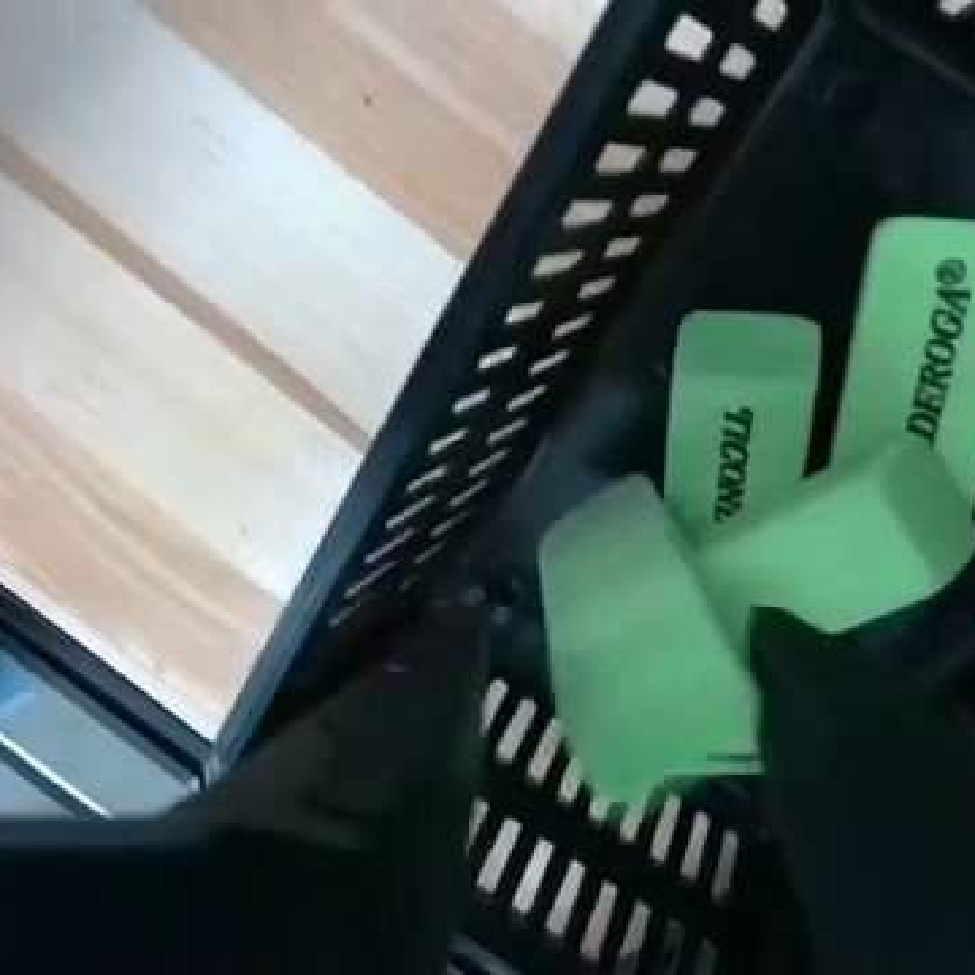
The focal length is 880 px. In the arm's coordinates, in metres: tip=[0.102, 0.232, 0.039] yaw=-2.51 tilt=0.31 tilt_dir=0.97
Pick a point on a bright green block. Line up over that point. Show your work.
Bright green block: pixel (640, 637)
Going straight down, the gripper lands at: (642, 572)
Offset right in the image ≈ 0.001 m
Offset up in the image ≈ -0.007 m
Image right, in the arm's axes = (cos(yaw), sin(yaw)) = (cos(-2.51), sin(-2.51)) = (-0.807, -0.590)
Image up, in the arm's axes = (-sin(yaw), cos(yaw)) = (0.590, -0.807)
Move = offset right × image right + offset up × image up = 0.001 × (-0.807, -0.590) + (-0.007) × (0.590, -0.807) = (-0.005, 0.005) m
New position = tip + move = (0.102, 0.232) + (-0.005, 0.005) = (0.097, 0.237) m
Length of the move = √((-0.005)² + 0.005²) = 0.007 m
Lined up before the move (within 0.02 m)? 0.007 < 0.02, so yes
